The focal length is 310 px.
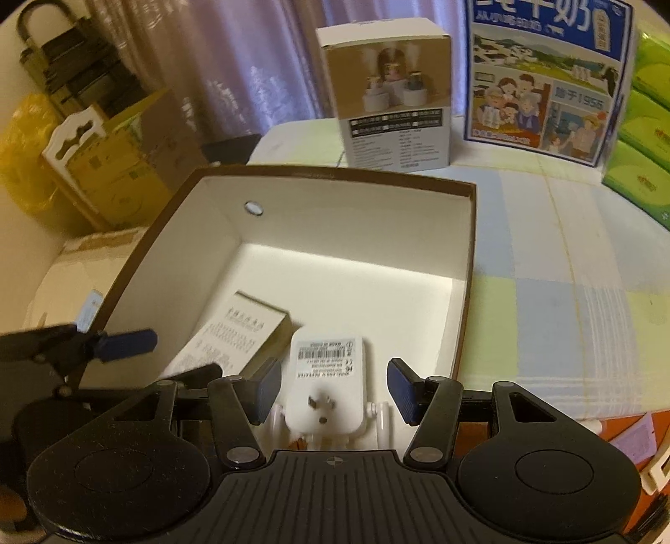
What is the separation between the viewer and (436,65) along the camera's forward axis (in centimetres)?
25.1

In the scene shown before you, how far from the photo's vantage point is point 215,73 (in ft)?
3.690

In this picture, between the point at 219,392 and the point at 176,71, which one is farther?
the point at 176,71

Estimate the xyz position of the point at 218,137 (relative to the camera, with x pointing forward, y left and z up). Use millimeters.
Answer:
(1465, 631, 820)

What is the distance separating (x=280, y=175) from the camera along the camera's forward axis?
0.244 m

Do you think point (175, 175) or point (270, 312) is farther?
point (175, 175)

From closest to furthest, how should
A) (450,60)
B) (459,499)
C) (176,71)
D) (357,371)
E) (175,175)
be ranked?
(459,499) → (357,371) → (450,60) → (175,175) → (176,71)

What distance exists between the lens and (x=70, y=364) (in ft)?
0.445

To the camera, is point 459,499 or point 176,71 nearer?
point 459,499

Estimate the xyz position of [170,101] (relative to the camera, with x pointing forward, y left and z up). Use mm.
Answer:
(776, 534, 609)

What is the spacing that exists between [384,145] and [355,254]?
14.5 centimetres

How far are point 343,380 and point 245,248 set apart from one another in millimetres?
206

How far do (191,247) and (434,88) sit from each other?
302mm

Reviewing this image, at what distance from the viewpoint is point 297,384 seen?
0.735ft

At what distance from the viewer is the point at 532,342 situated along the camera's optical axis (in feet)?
0.779

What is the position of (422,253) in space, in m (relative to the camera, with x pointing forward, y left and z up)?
(0.267, -0.076, 0.031)

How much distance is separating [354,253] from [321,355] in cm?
11.3

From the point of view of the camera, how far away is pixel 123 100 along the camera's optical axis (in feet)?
3.633

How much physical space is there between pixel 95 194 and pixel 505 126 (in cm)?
120.8

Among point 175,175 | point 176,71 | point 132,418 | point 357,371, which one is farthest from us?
point 176,71

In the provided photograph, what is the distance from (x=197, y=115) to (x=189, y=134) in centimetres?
58.3

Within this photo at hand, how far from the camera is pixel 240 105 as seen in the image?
129.1 centimetres

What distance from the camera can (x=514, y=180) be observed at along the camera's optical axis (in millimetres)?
341
